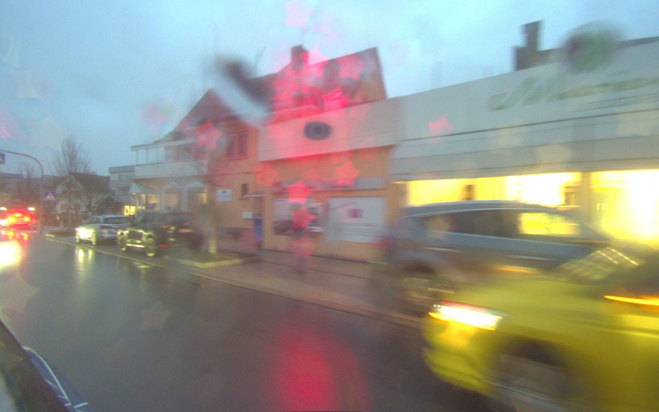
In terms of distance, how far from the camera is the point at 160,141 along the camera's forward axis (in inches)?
1111

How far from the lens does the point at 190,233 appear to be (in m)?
12.4

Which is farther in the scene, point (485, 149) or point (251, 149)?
point (251, 149)

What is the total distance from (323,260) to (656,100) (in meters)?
9.38

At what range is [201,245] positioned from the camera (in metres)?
12.9

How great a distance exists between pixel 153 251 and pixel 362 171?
7790 mm

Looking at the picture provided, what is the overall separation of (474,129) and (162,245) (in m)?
10.5

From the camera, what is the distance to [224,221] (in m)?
21.1

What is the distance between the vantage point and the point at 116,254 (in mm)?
13802

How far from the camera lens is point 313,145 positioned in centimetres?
1252

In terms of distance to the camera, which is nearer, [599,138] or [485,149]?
[599,138]

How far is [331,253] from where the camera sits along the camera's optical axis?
478 inches

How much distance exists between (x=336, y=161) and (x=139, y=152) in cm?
1992

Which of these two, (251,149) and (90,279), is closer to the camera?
(90,279)

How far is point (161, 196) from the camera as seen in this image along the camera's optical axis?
24.4 meters

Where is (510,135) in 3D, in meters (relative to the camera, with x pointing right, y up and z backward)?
(4.27, 1.54, -7.83)

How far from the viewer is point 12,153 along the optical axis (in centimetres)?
2510

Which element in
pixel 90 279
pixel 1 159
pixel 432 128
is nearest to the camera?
pixel 90 279

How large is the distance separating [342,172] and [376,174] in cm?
142

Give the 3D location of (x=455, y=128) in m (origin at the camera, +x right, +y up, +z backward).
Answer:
(3.54, 2.00, -9.27)

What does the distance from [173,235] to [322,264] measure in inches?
211

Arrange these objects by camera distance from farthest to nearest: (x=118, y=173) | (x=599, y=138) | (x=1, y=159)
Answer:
1. (x=118, y=173)
2. (x=1, y=159)
3. (x=599, y=138)

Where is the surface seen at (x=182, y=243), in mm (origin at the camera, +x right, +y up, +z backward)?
(-5049, -1341, -12207)
